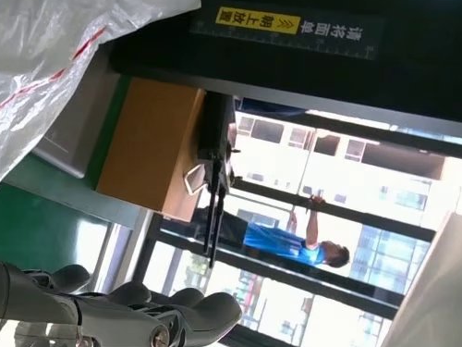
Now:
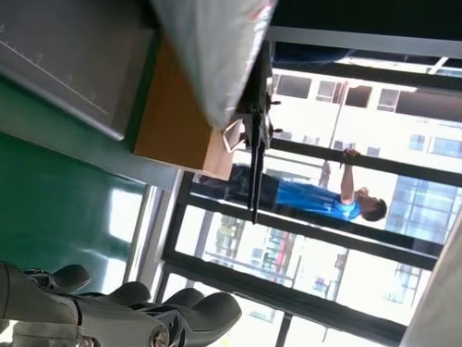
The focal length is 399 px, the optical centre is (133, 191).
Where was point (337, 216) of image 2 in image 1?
[303, 260]
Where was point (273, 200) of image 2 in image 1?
[241, 241]
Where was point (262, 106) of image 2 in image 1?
[223, 154]
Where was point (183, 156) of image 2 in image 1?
[142, 197]
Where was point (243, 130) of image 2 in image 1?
[204, 174]
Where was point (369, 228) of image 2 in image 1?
[332, 274]
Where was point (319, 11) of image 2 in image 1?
[271, 73]
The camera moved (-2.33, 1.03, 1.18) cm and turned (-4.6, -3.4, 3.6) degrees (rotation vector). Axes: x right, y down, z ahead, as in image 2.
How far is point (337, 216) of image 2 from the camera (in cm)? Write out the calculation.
Same point in image 1: (303, 260)
Lens distortion: small
Without the rotation = (303, 260) rotated by (4.6, 3.4, -3.6) degrees = (333, 217)
Shift in x = 333 - 337 = -4 px, too small to triangulate
Depth by eye ~ 309.2 cm
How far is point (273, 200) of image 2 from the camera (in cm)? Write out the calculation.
Same point in image 1: (241, 241)
Lens distortion: small
Without the rotation = (241, 241) rotated by (4.6, 3.4, -3.6) degrees = (268, 202)
Shift in x = 268 - 273 = -5 px, too small to triangulate
Depth by eye ~ 322.0 cm
